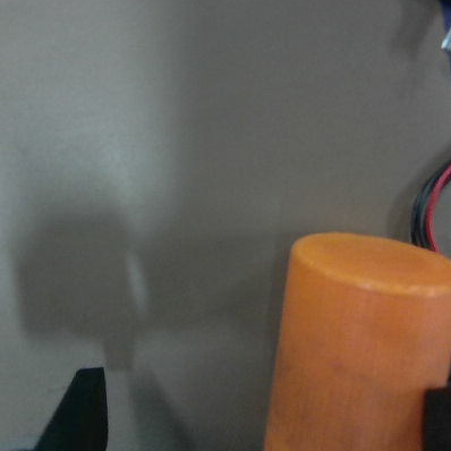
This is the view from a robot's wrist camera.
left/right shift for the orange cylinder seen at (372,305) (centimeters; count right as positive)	2.3
